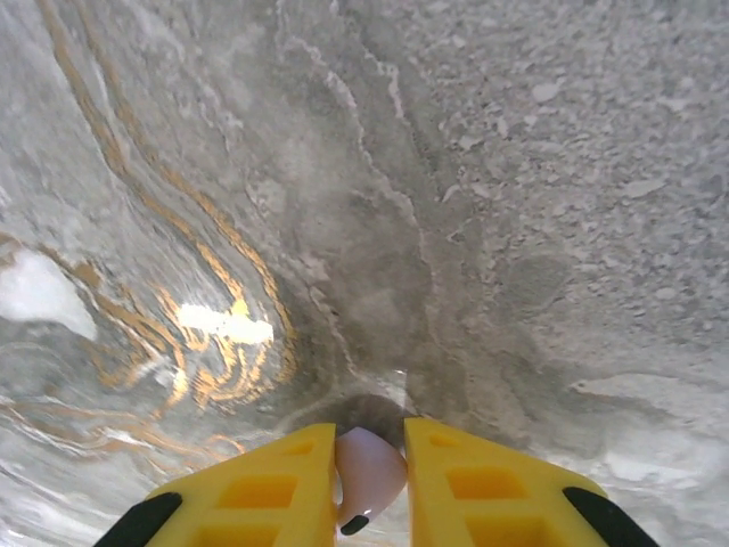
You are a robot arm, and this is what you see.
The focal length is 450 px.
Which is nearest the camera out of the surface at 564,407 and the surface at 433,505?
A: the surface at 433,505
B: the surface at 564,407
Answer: A
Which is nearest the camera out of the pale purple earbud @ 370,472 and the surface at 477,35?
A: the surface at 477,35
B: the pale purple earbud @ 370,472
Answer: A
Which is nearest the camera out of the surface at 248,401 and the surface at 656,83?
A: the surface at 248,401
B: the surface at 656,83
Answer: B
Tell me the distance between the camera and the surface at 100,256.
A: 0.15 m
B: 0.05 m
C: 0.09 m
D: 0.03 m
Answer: C
